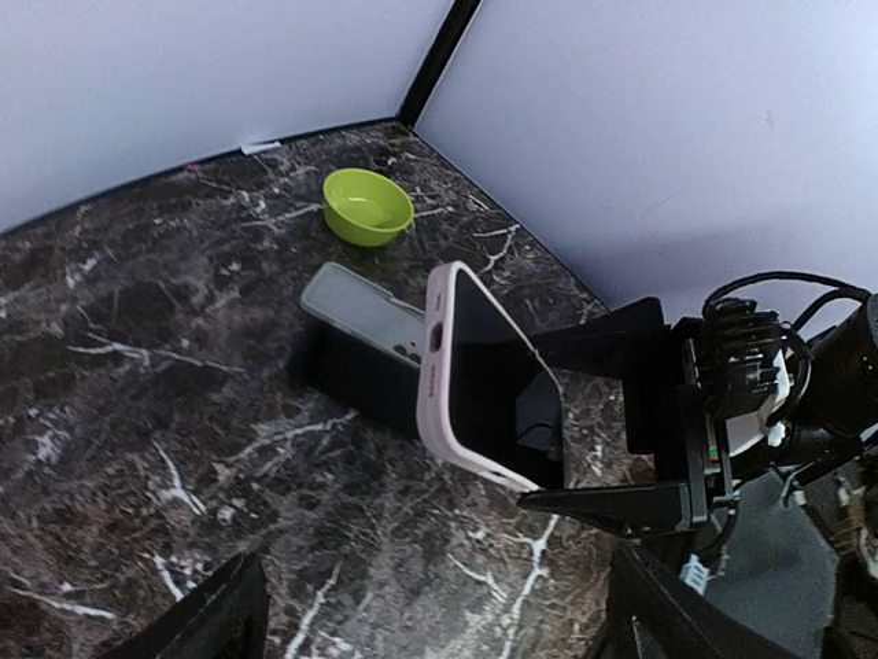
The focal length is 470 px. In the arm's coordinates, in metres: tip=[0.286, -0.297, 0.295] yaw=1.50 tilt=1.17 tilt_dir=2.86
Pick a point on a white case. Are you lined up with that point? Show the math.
White case: at (434, 418)
Where the gripper would land if it went straight down: (277, 629)
Error right in the image ~ 0.010 m
Error up in the image ~ 0.056 m
Image right, in the arm's axes = (cos(yaw), sin(yaw)) = (cos(1.50), sin(1.50)) = (0.071, 0.997)
Image up, in the arm's axes = (-sin(yaw), cos(yaw)) = (-0.997, 0.071)
Move = error right * image right + error up * image up = 0.010 * (0.071, 0.997) + 0.056 * (-0.997, 0.071) = (-0.055, 0.014) m
Target = tip + move = (0.286, -0.297) + (-0.055, 0.014) = (0.231, -0.283) m
Distance to move = sqrt((-0.055)**2 + 0.014**2) = 0.057 m
Lined up (within 0.02 m)? 0.057 >= 0.02, so no
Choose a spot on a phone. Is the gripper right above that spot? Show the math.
Phone: at (489, 394)
Where the gripper would land if it went straight down: (277, 629)
Error right in the image ~ 0.040 m
Error up in the image ~ 0.078 m
Image right, in the arm's axes = (cos(yaw), sin(yaw)) = (cos(1.50), sin(1.50)) = (0.071, 0.997)
Image up, in the arm's axes = (-sin(yaw), cos(yaw)) = (-0.997, 0.071)
Move = error right * image right + error up * image up = 0.040 * (0.071, 0.997) + 0.078 * (-0.997, 0.071) = (-0.075, 0.045) m
Target = tip + move = (0.286, -0.297) + (-0.075, 0.045) = (0.211, -0.252) m
Distance to move = sqrt((-0.075)**2 + 0.045**2) = 0.087 m
Lined up (within 0.02 m)? 0.087 >= 0.02, so no
